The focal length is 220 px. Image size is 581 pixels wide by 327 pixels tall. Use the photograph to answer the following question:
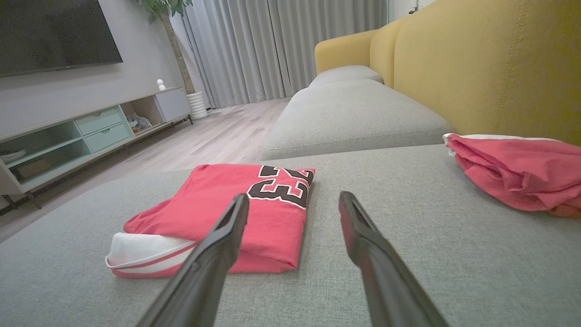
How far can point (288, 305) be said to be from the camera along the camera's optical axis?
7.02 inches

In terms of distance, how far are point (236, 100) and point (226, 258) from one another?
4.126 meters

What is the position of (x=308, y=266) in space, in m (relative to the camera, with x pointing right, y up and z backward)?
(0.016, -0.078, -0.204)

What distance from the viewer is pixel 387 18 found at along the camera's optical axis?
9.357 feet

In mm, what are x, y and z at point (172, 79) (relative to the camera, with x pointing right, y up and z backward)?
(-1662, 1424, -3090)

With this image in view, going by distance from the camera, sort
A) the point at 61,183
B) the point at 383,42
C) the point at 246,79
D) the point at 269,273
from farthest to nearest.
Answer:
1. the point at 246,79
2. the point at 61,183
3. the point at 383,42
4. the point at 269,273

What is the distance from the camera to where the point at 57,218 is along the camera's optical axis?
0.410m

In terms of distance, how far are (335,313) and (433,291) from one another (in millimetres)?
76

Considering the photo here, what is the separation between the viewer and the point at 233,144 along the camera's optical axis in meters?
1.878

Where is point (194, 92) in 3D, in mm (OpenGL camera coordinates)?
(-1417, 1300, -3259)

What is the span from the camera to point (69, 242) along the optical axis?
0.320 meters

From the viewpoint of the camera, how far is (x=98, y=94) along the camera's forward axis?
2.133 m

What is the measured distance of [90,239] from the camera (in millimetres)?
312

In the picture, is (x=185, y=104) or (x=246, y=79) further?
(x=246, y=79)

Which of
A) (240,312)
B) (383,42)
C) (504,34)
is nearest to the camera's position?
(240,312)

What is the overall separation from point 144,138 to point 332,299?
3.309m

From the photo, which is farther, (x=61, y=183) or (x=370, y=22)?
(x=370, y=22)

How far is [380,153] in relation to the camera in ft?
1.317

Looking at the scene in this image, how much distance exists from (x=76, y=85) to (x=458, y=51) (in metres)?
2.817

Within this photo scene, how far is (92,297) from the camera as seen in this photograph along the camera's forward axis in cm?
22.3

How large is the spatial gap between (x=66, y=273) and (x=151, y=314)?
328mm

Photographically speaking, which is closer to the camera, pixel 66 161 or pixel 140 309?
pixel 140 309

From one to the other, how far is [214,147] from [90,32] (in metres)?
1.678
